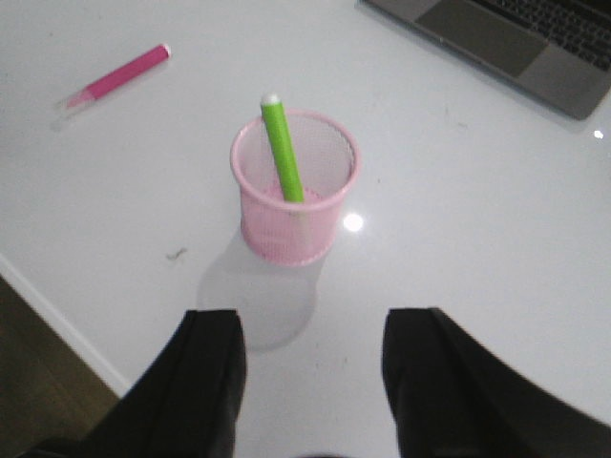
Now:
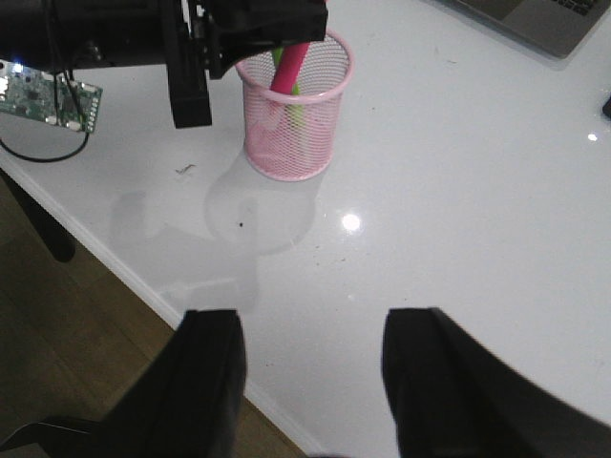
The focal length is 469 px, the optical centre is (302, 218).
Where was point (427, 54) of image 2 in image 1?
[437, 115]
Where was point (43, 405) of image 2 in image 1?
[40, 427]
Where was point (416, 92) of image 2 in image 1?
[425, 159]
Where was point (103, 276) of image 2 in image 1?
hidden
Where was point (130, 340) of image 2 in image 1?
hidden
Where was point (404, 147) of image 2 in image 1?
[410, 225]
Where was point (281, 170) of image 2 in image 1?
[279, 255]
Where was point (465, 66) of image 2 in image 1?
[477, 129]
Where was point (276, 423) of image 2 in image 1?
out of view
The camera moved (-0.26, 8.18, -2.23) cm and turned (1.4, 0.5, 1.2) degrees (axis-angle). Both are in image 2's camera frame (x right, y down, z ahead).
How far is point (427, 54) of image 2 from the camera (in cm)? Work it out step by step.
Same point in image 1: (437, 115)
Lens distortion: small
Without the rotation = (437, 115) rotated by (-1.4, -0.5, -1.2) degrees = (430, 124)
Parallax in y = 124 - 54 = 70 px
Pixels from centre = 124 - 218 = -94 px
Depth = (focal length * move down - pixels from centre * move ahead) / parallax = (469 * 8.18 - (-94) * (-2.23)) / 70 = (3836.42 - 209.62) / 70 = 3626.8 / 70 = 51.8 cm
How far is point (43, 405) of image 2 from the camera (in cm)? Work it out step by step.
Same point in image 1: (40, 427)
Lens distortion: small
Without the rotation = (40, 427) rotated by (-1.4, -0.5, -1.2) degrees = (36, 448)
Parallax in y = 448 - 405 = 43 px
Pixels from centre = 448 - 218 = 230 px
Depth = (focal length * move down - pixels from centre * move ahead) / parallax = (469 * 8.18 - 230 * (-2.23)) / 43 = (3836.42 - (-512.9)) / 43 = 4349.32 / 43 = 101.1 cm
